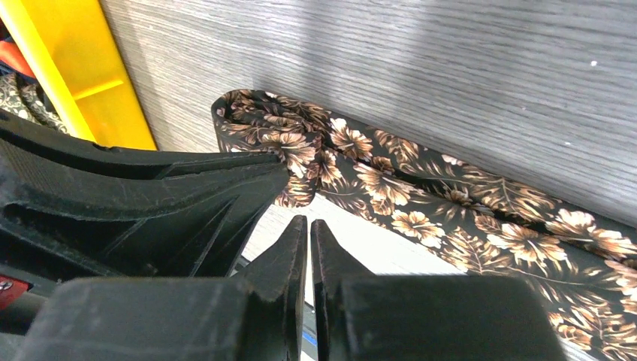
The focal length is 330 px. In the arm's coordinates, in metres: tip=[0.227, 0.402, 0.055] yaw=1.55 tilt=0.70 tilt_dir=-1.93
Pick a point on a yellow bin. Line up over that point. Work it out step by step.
Yellow bin: at (58, 29)
Spot straight below the gripper: (347, 189)
Gap right in the picture: about -0.216 m
Gap up in the picture: about 0.056 m
Picture right, in the arm's axes = (cos(yaw), sin(yaw)) = (cos(1.55), sin(1.55)) = (0.021, 1.000)
Picture up, in the arm's axes = (-sin(yaw), cos(yaw)) = (-1.000, 0.021)
Move = gap right * picture right + gap up * picture up = -0.216 * (0.021, 1.000) + 0.056 * (-1.000, 0.021) = (-0.061, -0.215) m
Goal = tip + move = (0.227, 0.402) + (-0.061, -0.215) = (0.166, 0.187) m
Length of the move = sqrt((-0.061)^2 + (-0.215)^2) = 0.223 m
Already lined up (within 0.02 m)? 0.223 >= 0.02, so no
